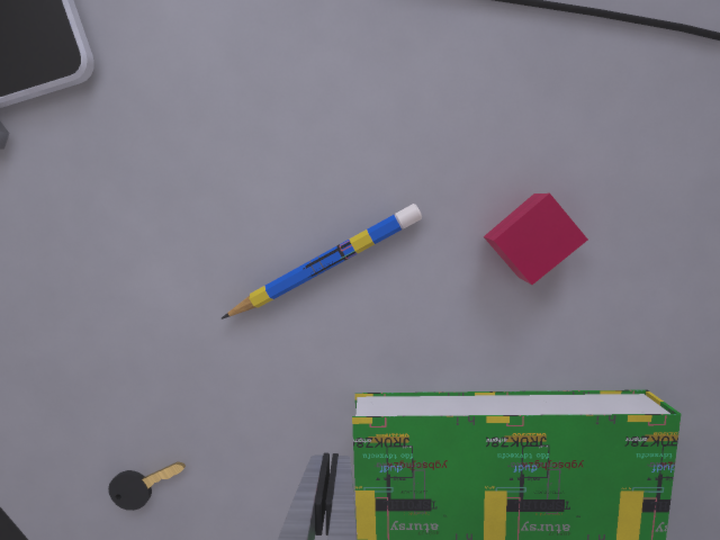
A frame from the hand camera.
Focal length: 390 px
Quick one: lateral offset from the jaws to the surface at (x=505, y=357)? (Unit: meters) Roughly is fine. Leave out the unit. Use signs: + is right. 0.09
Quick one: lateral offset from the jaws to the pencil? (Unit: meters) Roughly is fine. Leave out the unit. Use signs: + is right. -0.01
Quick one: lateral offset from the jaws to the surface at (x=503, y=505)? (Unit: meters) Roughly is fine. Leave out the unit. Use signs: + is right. 0.08
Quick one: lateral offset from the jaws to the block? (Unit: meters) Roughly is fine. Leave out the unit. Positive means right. 0.09
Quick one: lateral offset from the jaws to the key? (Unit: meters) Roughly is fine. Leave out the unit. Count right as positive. -0.13
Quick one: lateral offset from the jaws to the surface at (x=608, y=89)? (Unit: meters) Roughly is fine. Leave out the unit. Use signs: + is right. 0.13
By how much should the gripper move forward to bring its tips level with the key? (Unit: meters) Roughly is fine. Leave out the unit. 0.12
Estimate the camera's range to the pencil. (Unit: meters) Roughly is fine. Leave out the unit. 0.21
